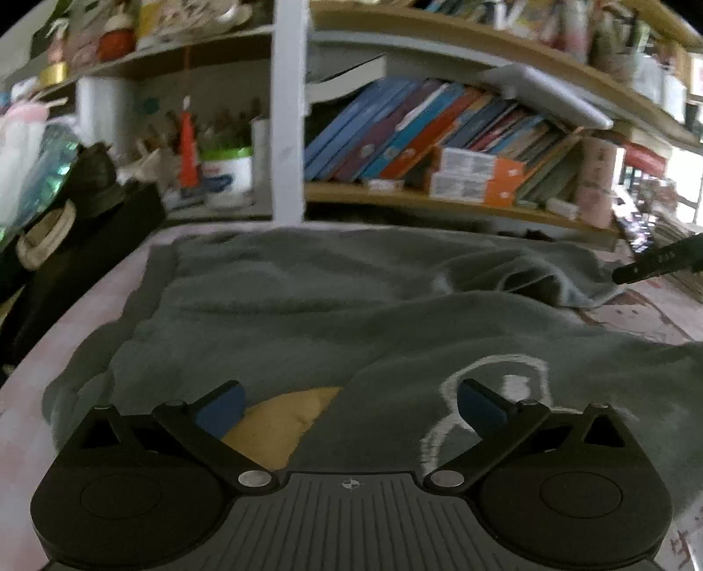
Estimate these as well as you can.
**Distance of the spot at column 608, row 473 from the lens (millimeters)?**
The depth is 48 mm.

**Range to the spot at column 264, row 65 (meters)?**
0.550 m or so.

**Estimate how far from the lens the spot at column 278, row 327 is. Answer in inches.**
Around 8.5 in.

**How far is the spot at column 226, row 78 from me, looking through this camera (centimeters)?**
I'd say 56.0 cm.

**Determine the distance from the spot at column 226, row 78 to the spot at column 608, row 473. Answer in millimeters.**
Roughly 808 mm in a straight line.

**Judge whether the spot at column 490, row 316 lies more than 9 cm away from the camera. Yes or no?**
Yes.

